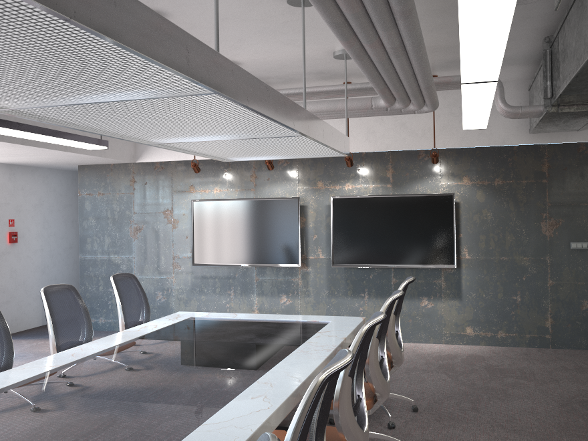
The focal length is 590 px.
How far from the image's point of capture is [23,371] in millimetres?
3726

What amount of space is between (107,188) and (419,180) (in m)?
4.67

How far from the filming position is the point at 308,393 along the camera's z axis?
6.76 feet

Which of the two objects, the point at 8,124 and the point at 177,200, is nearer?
the point at 8,124

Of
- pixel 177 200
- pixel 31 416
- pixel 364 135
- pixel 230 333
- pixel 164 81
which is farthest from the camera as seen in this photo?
pixel 177 200

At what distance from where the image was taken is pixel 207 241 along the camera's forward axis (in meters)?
8.46

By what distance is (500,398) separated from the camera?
5.40 metres

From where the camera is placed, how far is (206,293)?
8610mm

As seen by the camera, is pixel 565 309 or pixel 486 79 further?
pixel 565 309

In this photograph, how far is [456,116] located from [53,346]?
5.47 metres

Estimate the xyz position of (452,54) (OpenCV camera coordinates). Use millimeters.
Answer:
(1647, -1730, 6125)

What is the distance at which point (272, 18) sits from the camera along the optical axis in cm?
493

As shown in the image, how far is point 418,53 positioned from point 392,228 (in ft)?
12.7

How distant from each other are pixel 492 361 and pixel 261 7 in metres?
4.63

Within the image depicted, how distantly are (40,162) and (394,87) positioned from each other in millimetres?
5819

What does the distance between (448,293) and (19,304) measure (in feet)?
21.0

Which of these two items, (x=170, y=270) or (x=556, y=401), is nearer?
(x=556, y=401)

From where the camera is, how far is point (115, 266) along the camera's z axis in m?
9.03

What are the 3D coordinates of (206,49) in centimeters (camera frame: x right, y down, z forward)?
(-40, -79, 271)

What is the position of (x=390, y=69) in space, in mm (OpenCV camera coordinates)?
(748, -1172, 4559)

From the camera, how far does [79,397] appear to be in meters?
3.17

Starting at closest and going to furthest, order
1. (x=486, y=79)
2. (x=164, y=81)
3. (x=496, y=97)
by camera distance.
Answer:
(x=164, y=81)
(x=486, y=79)
(x=496, y=97)

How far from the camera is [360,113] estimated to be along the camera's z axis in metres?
6.48
